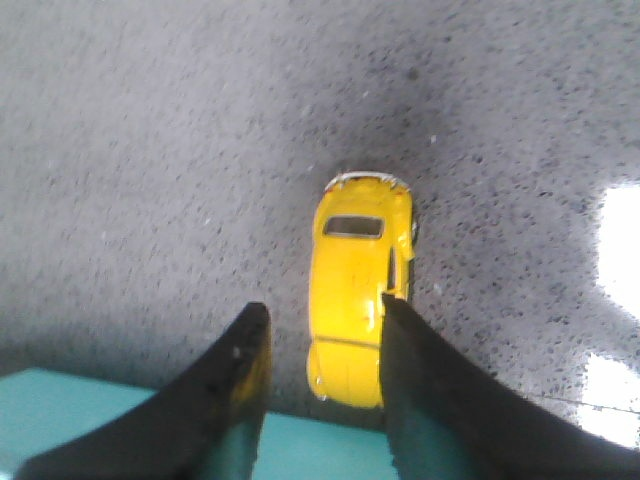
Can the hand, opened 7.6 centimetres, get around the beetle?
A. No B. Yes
B
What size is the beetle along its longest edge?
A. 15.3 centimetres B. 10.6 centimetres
B
